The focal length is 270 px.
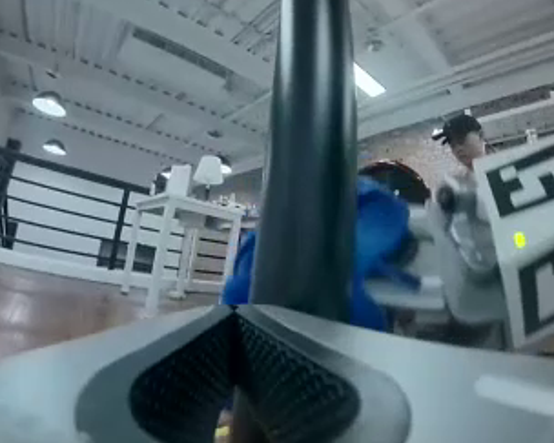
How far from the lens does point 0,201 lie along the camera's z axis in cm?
223.6

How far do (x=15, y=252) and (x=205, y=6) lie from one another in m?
3.070

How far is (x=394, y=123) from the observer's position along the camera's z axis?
362.4 centimetres

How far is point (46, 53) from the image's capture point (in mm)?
2748

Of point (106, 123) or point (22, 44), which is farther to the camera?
point (106, 123)

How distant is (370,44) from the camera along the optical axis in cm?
224.7

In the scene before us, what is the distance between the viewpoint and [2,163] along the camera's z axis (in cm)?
199.8

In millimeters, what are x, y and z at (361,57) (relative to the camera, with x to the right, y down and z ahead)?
(1134, -1991, 3070)

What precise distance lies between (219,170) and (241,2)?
1915 millimetres

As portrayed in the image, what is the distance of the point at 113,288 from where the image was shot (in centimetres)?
201.2

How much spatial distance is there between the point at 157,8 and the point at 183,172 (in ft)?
6.989

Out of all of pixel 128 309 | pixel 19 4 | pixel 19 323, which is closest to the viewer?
pixel 19 323

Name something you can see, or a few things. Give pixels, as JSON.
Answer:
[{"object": "pole", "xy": [310, 75]}]

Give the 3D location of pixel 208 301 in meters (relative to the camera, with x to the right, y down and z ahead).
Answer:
(-0.568, 0.705, 2.348)

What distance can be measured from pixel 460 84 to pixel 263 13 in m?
2.497

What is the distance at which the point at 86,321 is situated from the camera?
113.4cm

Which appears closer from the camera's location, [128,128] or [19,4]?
[19,4]

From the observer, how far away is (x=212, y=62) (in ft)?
10.149
